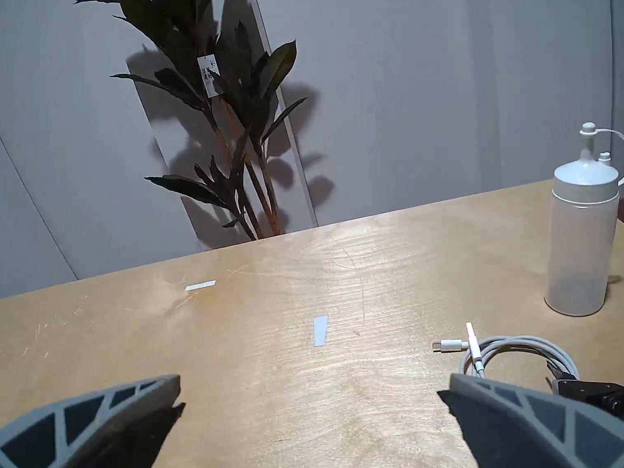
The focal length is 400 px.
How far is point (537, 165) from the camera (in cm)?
157.9
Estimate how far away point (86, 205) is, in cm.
179.7
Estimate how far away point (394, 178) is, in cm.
180.5
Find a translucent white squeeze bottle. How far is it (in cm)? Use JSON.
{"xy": [581, 245], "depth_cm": 29.8}
